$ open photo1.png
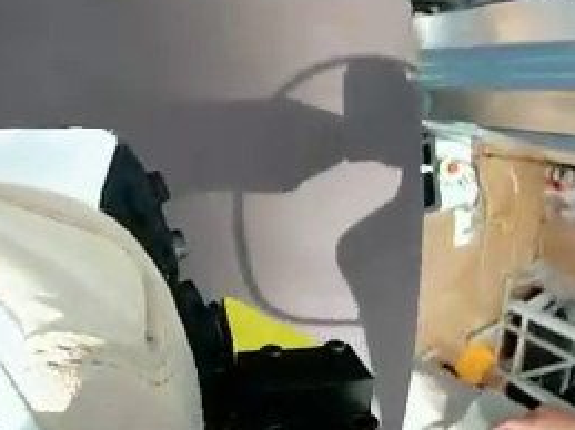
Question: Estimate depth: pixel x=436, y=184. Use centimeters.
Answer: 110cm.

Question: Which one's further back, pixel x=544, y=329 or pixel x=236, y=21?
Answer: Pixel x=544, y=329.

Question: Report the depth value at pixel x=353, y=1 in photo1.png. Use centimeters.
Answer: 47cm.

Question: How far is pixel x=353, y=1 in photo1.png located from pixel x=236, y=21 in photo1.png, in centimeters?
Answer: 14cm.

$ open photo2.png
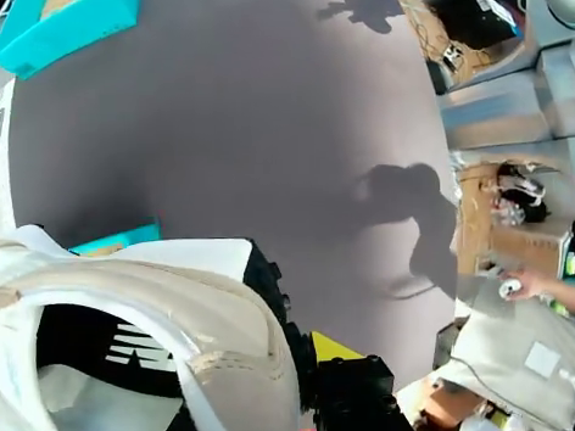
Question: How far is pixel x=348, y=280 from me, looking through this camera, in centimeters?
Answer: 48cm.

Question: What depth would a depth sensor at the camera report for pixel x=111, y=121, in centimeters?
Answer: 35cm.

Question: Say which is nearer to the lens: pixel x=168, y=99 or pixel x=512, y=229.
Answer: Pixel x=168, y=99.

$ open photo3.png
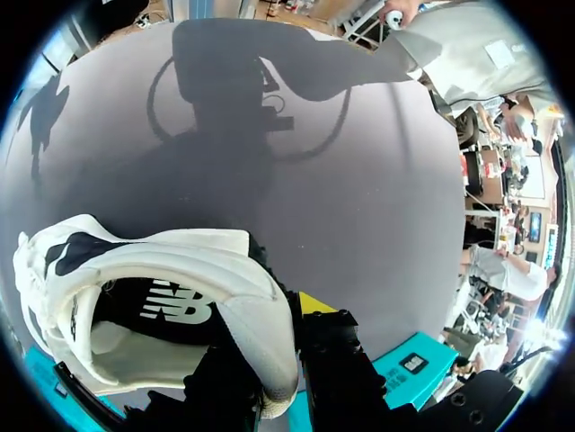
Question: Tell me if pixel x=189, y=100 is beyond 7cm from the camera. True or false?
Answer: True.

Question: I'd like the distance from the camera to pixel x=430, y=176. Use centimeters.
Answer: 30cm.

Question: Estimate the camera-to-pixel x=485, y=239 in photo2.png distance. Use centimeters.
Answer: 165cm.

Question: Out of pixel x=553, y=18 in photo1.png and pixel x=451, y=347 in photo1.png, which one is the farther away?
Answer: Pixel x=451, y=347 in photo1.png.

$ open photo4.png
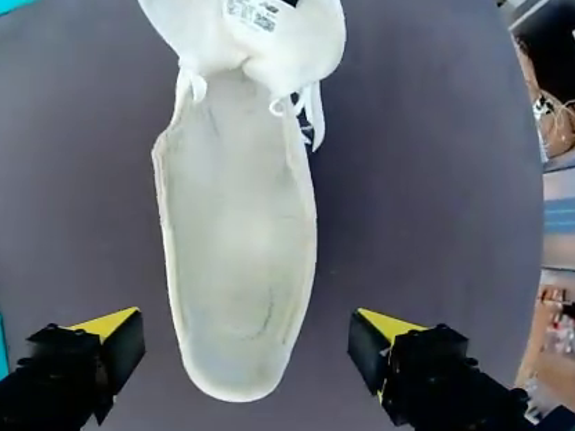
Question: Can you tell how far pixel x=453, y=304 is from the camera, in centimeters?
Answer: 25cm.

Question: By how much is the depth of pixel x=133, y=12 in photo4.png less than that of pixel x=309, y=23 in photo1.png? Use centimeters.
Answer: 23cm.

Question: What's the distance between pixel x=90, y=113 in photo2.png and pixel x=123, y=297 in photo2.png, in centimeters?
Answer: 46cm.

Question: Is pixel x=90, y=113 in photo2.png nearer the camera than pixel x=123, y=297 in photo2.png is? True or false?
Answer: False.

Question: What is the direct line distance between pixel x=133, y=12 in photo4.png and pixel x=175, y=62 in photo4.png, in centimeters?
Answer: 9cm.

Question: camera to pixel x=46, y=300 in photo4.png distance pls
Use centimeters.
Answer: 20cm.

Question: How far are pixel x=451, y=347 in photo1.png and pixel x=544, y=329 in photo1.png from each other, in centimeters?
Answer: 46cm.

